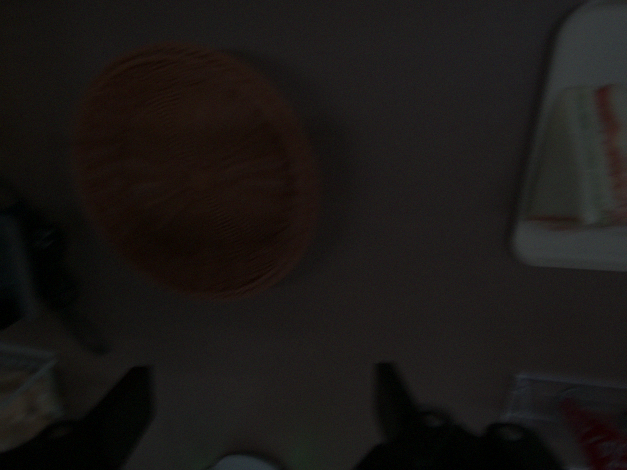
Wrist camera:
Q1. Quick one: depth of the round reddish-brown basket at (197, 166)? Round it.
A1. around 45cm

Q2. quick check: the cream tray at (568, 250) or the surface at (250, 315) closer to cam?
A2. the cream tray at (568, 250)

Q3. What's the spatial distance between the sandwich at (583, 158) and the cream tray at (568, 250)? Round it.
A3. around 14cm

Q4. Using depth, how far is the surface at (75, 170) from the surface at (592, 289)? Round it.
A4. around 62cm

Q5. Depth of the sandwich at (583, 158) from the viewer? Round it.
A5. around 33cm

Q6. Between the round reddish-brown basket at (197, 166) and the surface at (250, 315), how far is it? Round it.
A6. around 22cm

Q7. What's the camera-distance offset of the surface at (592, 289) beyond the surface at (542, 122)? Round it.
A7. around 6cm

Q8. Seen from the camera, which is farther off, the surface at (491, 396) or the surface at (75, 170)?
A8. the surface at (491, 396)

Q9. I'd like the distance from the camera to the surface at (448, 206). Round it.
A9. around 44cm

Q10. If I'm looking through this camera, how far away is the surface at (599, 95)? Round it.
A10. around 36cm

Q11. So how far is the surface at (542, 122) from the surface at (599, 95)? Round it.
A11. around 5cm

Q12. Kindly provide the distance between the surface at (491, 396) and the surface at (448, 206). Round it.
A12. around 29cm

